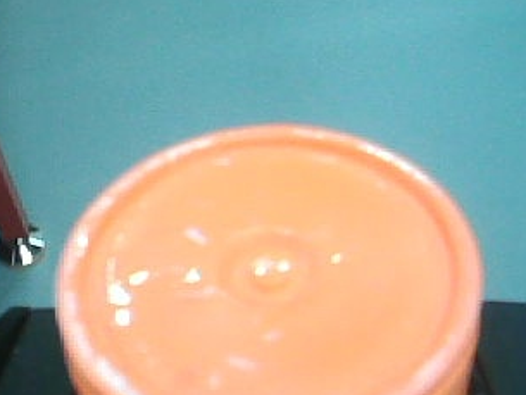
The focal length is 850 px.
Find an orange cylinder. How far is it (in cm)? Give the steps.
Position in the image: (271, 295)
Edge pixels: (64, 347), (476, 347)
Size in pixels = 476 - 64 = 412 px
Actual size ≈ 4.8 cm
Depth = focal length × actual size / size in pixels = 850 × 4.8 / 412 = 9.9 cm
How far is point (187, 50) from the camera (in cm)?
165.0
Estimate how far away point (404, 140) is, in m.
1.514
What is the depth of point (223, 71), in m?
1.617
